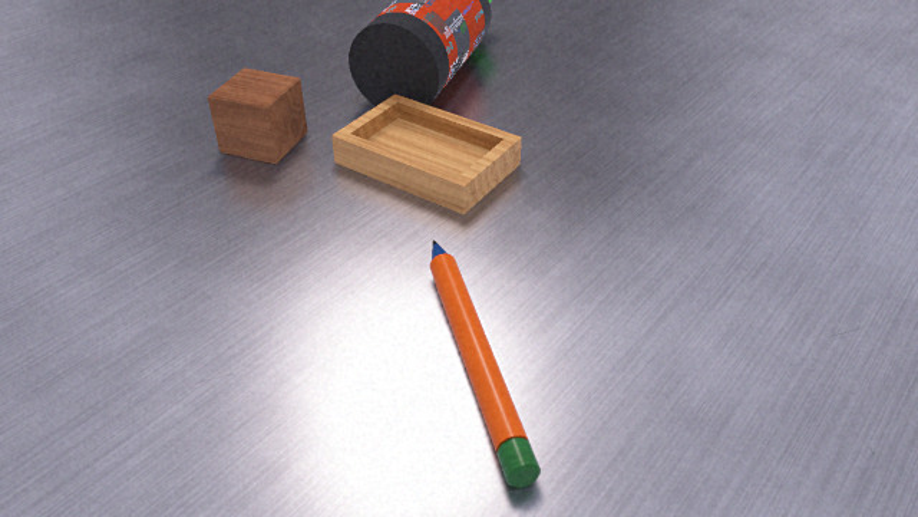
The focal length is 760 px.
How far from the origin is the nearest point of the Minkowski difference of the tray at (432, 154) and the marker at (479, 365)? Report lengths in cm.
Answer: 2.9
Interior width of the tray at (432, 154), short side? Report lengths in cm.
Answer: 3.8
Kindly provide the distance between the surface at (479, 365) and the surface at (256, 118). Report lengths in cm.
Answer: 17.8
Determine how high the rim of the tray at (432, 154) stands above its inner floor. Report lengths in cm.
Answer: 0.9
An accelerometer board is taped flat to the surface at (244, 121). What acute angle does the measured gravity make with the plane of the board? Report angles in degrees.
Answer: 0
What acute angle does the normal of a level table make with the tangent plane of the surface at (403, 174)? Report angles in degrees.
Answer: 0
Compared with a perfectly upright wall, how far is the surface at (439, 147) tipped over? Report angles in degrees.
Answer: 90
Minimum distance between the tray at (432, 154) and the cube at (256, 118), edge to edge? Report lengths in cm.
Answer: 2.6
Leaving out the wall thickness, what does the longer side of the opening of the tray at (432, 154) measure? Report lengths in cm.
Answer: 6.5
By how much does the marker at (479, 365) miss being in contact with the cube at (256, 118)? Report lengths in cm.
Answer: 10.3
